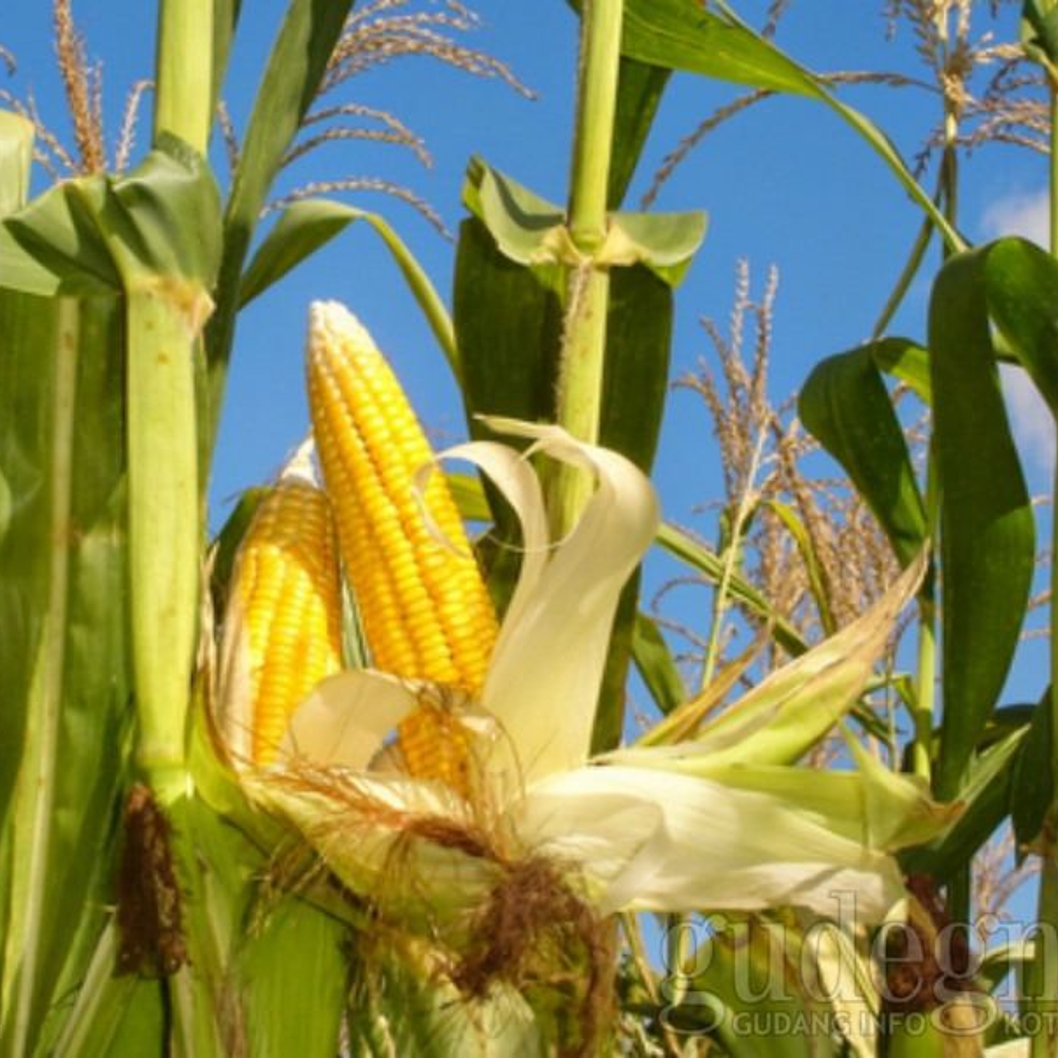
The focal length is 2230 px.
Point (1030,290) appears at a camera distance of 41 in.
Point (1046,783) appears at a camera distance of 41 in.
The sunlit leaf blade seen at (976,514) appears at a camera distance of 41 in.
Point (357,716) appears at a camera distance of 35 in.
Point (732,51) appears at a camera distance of 44 in.
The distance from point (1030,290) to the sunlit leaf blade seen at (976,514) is 4 in.
